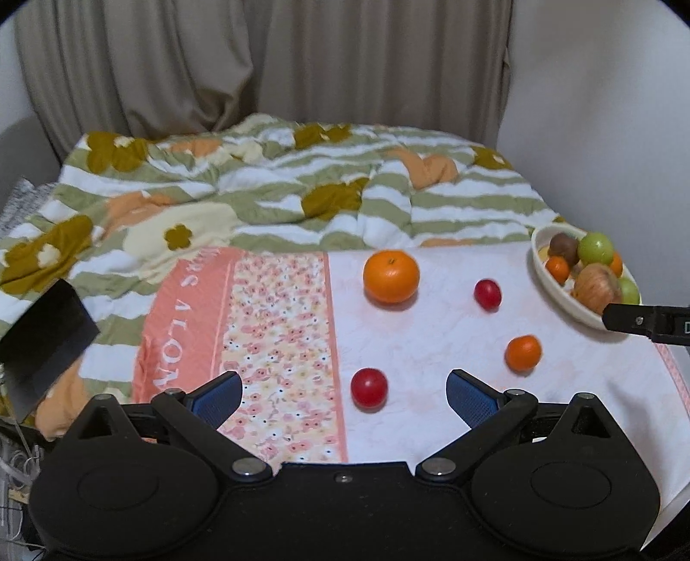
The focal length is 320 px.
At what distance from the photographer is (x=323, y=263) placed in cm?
37.0

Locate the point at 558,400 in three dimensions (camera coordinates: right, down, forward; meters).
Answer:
(0.213, 0.099, 0.259)

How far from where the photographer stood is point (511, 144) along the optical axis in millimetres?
1158

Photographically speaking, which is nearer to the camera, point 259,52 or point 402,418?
point 402,418

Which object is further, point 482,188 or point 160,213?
point 482,188

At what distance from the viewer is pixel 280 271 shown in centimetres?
35.9

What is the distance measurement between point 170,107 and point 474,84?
1.32m

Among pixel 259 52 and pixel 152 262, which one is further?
pixel 259 52

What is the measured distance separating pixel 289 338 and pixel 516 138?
1340 mm

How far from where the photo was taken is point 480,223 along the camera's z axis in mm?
730

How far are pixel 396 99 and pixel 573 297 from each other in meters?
1.27

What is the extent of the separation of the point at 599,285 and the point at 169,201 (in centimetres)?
91.9

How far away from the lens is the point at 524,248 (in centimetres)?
41.5

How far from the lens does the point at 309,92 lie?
1.17 metres

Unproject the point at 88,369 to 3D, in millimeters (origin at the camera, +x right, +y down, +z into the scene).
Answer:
(-483, 129, 455)

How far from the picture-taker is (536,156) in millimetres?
1022

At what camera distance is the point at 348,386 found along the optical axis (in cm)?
27.1

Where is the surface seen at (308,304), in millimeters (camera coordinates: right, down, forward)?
(-38, 3, 329)

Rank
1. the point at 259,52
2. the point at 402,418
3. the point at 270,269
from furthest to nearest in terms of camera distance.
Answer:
the point at 259,52 > the point at 270,269 > the point at 402,418

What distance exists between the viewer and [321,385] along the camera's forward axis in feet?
0.89

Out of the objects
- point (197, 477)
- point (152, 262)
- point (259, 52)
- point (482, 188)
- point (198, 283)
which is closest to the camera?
point (197, 477)

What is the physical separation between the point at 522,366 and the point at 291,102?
1347 mm

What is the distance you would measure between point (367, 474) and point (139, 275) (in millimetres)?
715
